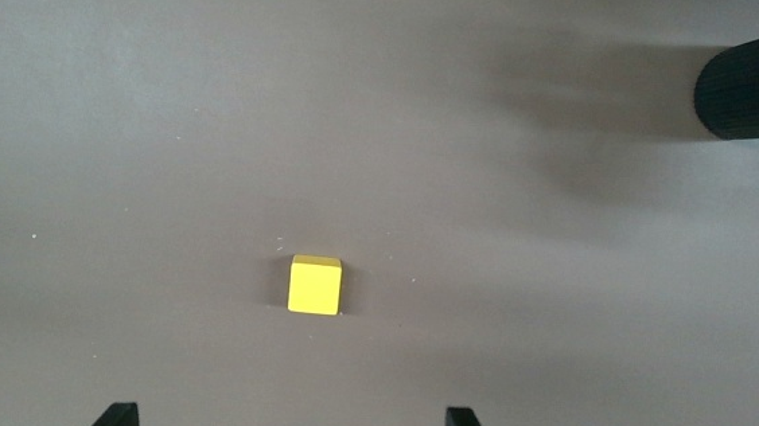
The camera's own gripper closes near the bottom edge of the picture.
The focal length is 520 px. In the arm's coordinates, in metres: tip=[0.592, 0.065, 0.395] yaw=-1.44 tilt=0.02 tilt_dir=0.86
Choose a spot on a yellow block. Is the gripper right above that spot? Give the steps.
Yellow block: at (315, 276)
Spot straight below the gripper: (322, 248)
Gap right in the image ~ -0.007 m
Gap up in the image ~ -0.021 m
Image right, in the arm's axes = (cos(yaw), sin(yaw)) = (cos(-1.44), sin(-1.44)) = (0.130, -0.991)
Image up, in the arm's axes = (-sin(yaw), cos(yaw)) = (0.991, 0.130)
Move = gap right * image right + gap up * image up = -0.007 * (0.130, -0.991) + (-0.021) * (0.991, 0.130) = (-0.022, 0.004) m
New position = tip + move = (0.592, 0.065) + (-0.022, 0.004) = (0.570, 0.069) m
Length of the move = sqrt((-0.022)**2 + 0.004**2) = 0.022 m
Lined up (within 0.02 m)? 0.022 >= 0.02, so no
